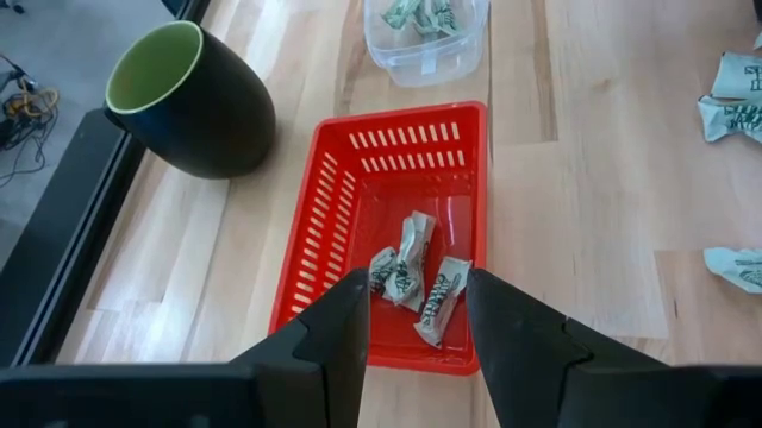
Prompt: Report the distance the red basket near (338, 202) lies ahead of the fingertips along the gripper's heading. I need it in mm. Reply in plain English.
Response: The approach depth from the fingertips to the red basket near (338, 202) is about 160 millimetres.

Prompt: What's the left-right separation from the fingertips to the red basket near (338, 202) in mm? Reply in plain English.
Response: Laterally, the red basket near (338, 202) lies away from the gripper tips by 42 millimetres to the left.

